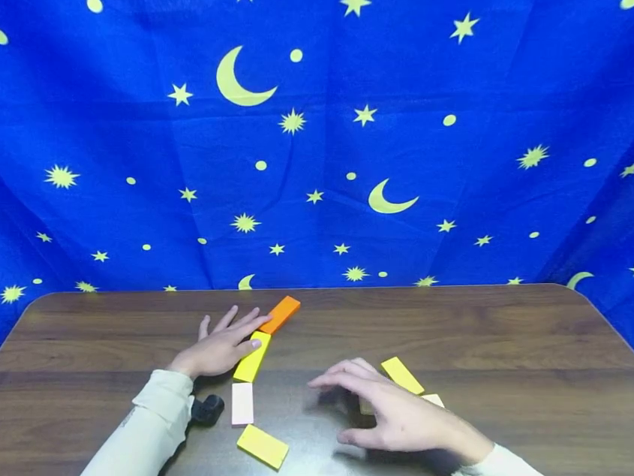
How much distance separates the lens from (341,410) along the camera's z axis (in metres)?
0.503

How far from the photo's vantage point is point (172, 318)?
58.7 centimetres

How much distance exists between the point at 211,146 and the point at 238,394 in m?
0.382

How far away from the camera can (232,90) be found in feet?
1.332

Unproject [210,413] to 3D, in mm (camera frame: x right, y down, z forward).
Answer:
(-140, 259, 449)

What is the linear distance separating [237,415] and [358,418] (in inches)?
6.54

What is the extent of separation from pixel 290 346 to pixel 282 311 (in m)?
0.066

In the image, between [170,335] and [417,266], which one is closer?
[170,335]

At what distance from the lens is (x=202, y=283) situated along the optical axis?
2.094 feet

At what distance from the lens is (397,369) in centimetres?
54.0

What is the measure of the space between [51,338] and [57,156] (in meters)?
0.353

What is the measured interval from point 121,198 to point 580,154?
633mm

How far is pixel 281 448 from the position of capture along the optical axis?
44.1 cm

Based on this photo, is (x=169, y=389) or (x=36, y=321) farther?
(x=36, y=321)

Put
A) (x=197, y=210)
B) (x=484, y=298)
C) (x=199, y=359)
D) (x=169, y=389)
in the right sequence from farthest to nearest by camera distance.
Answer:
(x=484, y=298)
(x=197, y=210)
(x=199, y=359)
(x=169, y=389)

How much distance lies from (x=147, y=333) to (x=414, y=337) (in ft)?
1.455

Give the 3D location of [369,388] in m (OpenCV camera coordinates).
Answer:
(0.058, 0.190, 0.417)

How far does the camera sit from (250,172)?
49.1 cm

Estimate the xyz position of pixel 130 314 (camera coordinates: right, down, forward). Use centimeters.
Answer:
(-33.4, 15.3, 59.0)

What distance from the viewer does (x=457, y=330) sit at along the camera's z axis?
2.045 feet

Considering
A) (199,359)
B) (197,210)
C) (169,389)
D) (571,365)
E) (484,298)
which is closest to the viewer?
(169,389)

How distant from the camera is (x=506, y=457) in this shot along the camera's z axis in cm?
38.3

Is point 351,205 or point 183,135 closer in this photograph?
point 183,135
